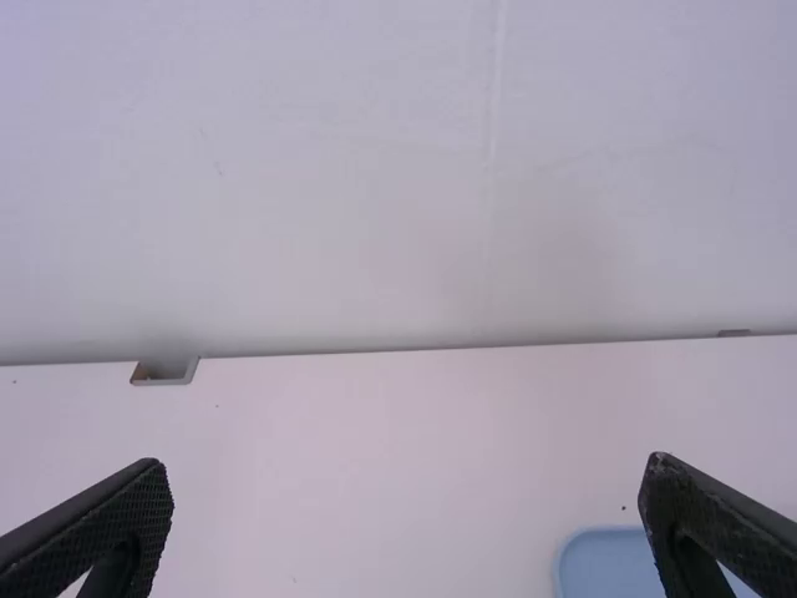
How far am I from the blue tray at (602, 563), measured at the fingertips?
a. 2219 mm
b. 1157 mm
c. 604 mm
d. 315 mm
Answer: d. 315 mm
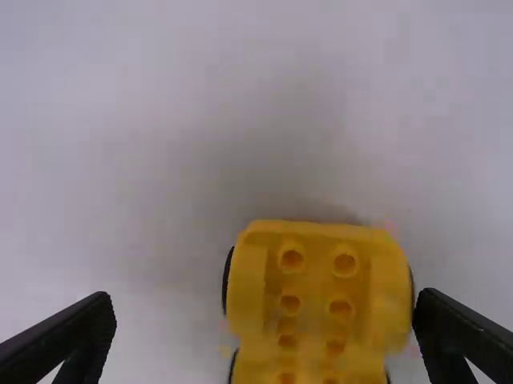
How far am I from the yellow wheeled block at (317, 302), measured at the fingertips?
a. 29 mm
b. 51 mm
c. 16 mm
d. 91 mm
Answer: c. 16 mm
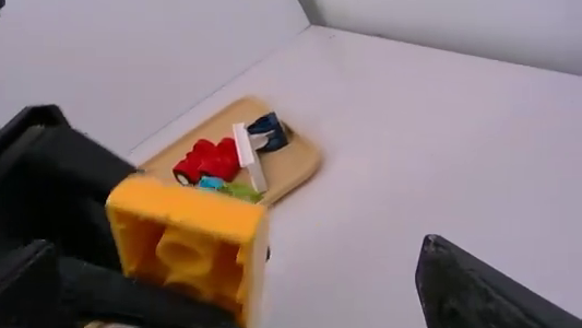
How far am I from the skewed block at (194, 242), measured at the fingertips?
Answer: 15 mm.
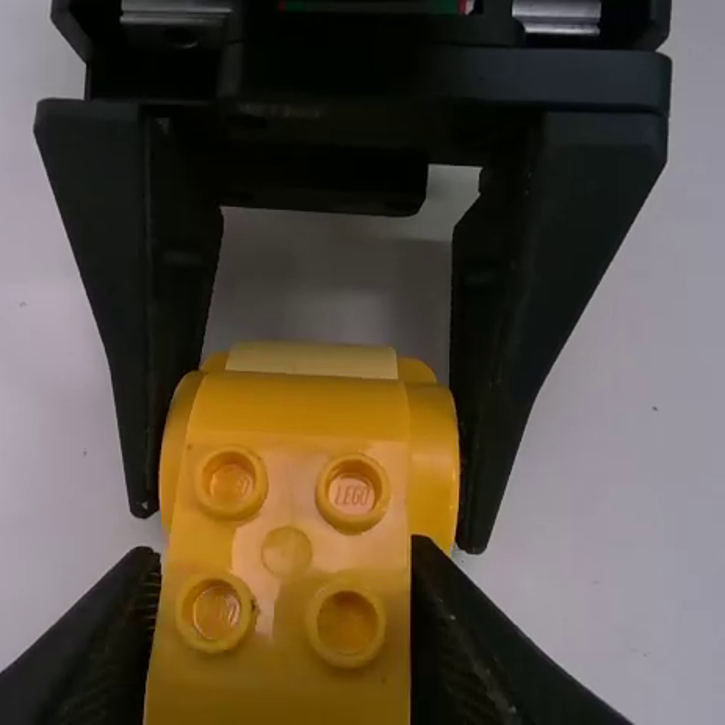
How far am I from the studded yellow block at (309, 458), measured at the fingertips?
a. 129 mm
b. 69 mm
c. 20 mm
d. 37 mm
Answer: c. 20 mm
